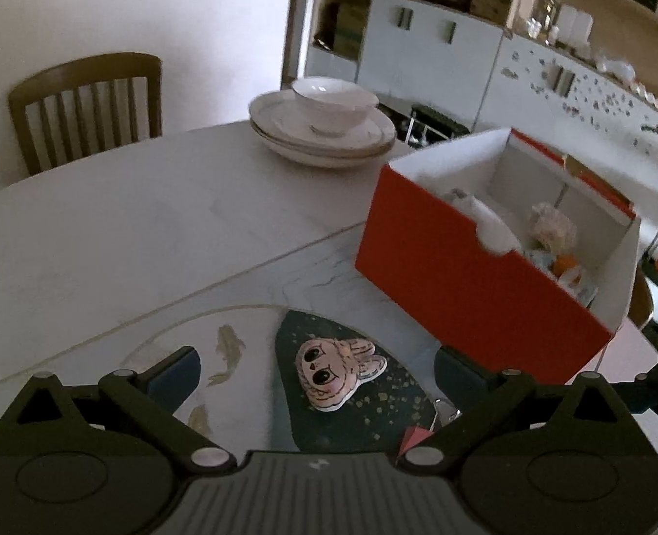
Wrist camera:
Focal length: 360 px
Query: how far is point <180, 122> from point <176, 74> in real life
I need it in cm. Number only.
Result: 17.5
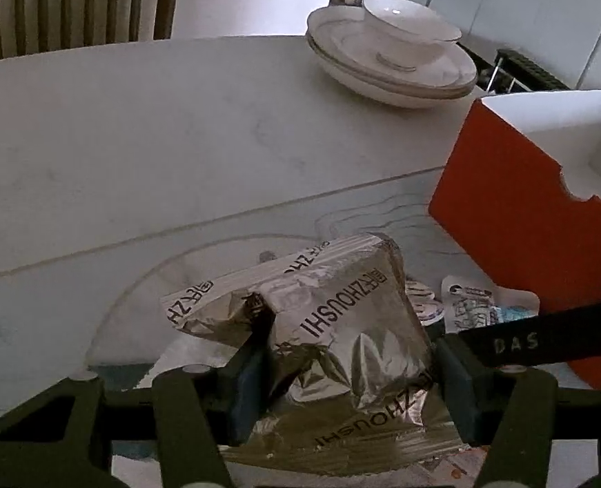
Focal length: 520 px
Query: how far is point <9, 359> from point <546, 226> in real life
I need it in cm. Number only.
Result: 34.1
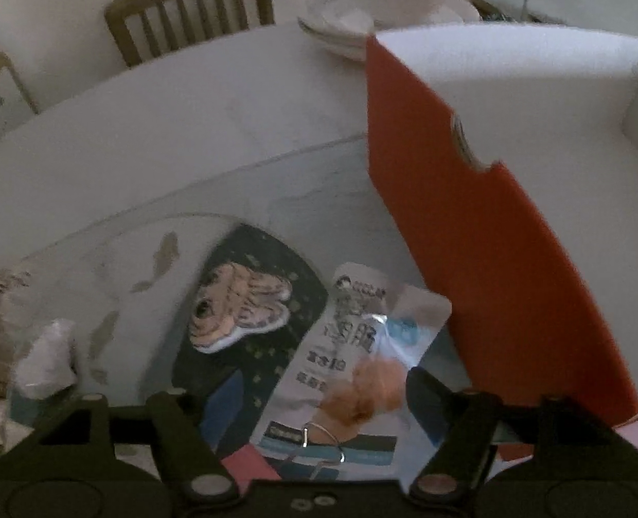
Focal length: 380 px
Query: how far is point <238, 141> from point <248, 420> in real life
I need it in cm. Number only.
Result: 22.5
